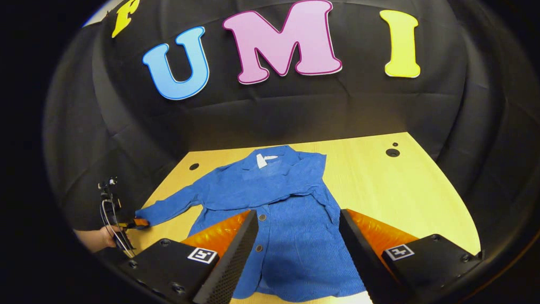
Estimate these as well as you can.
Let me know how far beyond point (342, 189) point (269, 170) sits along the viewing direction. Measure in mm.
155
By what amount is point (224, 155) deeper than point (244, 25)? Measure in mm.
374
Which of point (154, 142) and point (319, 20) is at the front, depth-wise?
point (319, 20)
